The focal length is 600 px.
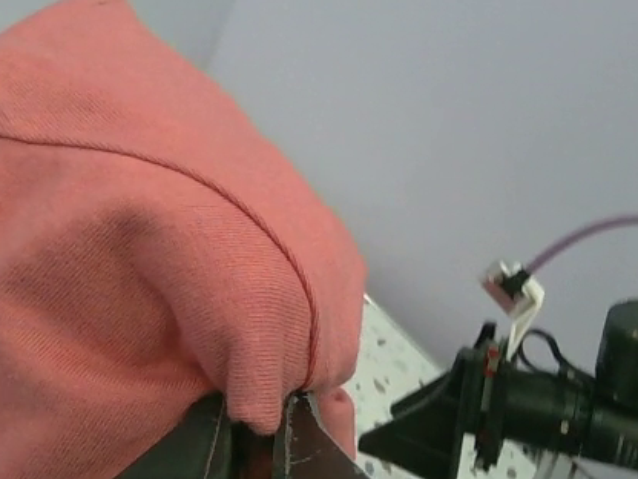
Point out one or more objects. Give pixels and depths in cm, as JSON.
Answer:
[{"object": "red cloth", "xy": [85, 264], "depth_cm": 10.6}]

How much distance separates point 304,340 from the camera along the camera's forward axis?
0.359 feet

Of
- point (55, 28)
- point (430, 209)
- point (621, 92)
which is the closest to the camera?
point (55, 28)

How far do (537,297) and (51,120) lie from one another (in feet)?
1.242

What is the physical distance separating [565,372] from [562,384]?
0.71 inches

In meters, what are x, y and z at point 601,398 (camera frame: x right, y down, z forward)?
(0.190, 0.107, 0.402)

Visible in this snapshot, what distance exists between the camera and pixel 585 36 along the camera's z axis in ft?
2.147

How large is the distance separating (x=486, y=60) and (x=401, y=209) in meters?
0.218

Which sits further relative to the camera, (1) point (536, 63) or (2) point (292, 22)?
(2) point (292, 22)

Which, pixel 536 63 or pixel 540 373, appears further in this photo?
pixel 536 63

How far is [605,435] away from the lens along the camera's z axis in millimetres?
392

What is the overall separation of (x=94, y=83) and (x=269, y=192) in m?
0.043

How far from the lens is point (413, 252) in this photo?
2.751 feet

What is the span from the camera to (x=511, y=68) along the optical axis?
2.300 ft

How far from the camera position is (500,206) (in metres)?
0.756

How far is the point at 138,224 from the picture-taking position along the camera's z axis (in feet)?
0.344

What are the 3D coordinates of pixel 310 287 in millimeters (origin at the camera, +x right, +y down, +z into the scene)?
(-2, 9, 110)

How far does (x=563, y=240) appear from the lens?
72.7 cm
